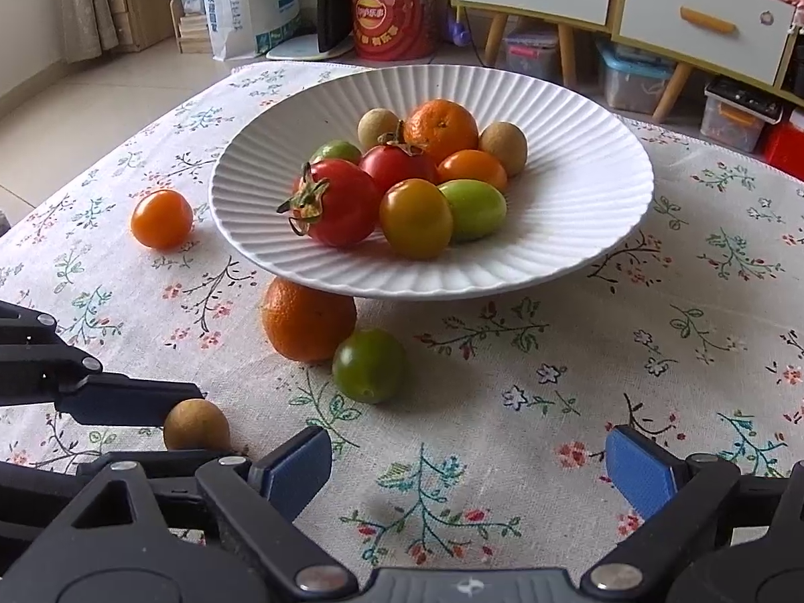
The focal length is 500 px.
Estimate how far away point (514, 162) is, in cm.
24.5
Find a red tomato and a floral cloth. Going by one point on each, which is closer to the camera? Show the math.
Red tomato: at (336, 198), depth ~ 17.8 cm
Floral cloth: at (768, 325), depth ~ 21.4 cm
Depths: 17.8 < 21.4
Answer: red tomato
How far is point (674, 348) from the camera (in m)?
0.202
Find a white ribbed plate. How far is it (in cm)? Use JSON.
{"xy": [581, 192], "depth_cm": 22.7}
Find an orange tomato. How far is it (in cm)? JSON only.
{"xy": [161, 222], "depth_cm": 22.4}
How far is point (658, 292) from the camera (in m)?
0.224
